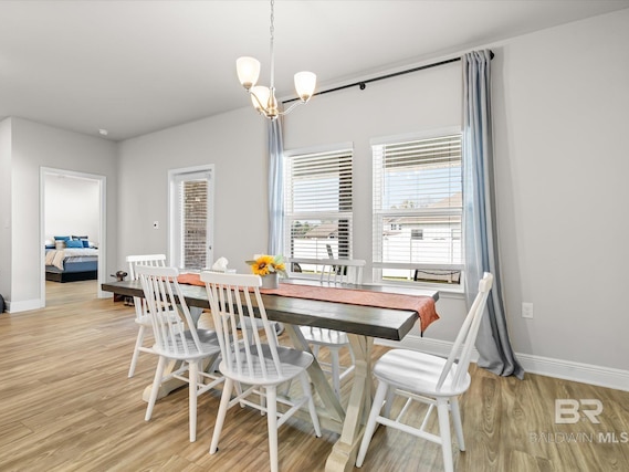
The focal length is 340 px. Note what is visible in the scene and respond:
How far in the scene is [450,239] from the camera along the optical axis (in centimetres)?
321

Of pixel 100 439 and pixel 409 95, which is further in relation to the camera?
pixel 409 95

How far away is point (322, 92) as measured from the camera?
3.79m

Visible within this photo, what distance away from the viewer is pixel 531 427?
2.04m

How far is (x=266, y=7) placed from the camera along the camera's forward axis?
2474mm

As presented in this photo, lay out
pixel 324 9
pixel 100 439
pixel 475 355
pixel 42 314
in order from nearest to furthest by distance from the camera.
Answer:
pixel 100 439, pixel 324 9, pixel 475 355, pixel 42 314

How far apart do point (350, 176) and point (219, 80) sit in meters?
1.76

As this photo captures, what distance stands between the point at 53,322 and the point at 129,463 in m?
3.53

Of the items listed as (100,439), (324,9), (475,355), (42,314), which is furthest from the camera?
(42,314)

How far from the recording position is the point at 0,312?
4736 mm

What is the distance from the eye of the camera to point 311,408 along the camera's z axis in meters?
1.89

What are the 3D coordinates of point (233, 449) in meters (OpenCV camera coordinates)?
(-0.44, 1.15, 1.82)

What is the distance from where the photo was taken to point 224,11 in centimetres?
252

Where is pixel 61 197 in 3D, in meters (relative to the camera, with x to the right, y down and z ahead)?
(-6.80, -1.04, 9.00)

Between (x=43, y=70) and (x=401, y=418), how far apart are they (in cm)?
455

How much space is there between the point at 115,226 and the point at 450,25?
5.96 metres

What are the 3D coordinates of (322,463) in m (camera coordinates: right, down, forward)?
(0.04, 1.16, 1.72)

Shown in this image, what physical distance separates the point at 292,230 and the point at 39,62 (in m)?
3.03

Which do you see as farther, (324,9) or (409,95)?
(409,95)

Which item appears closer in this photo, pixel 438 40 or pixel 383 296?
pixel 383 296

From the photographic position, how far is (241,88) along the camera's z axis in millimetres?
3893

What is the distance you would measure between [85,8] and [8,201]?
12.3ft

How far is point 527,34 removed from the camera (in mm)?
2810
